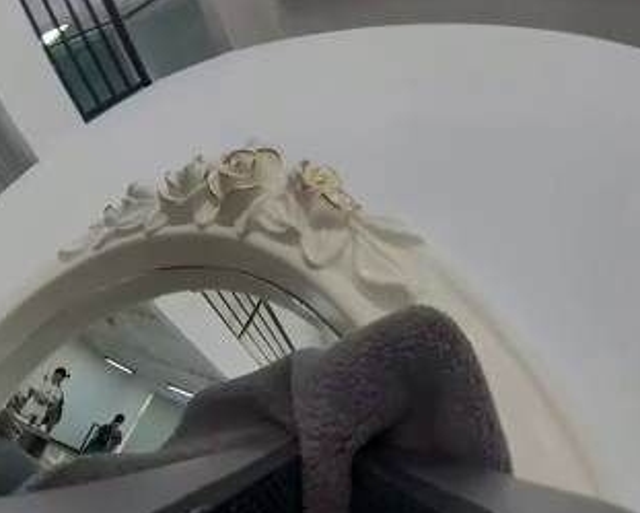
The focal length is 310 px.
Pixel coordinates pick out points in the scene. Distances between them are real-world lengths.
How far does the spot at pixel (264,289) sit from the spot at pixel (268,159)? approx 0.084 meters
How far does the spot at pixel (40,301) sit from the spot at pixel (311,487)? Around 0.288 meters, point to point.
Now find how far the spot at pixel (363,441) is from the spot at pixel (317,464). That's roughly 0.017 meters.
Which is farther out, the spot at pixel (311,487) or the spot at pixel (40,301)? The spot at pixel (40,301) is more distant.
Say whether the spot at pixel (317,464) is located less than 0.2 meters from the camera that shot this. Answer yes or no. yes
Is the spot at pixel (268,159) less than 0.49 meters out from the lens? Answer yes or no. yes
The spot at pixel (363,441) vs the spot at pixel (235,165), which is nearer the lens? The spot at pixel (363,441) sits closer.
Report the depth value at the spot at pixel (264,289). I'd say 0.196 meters.
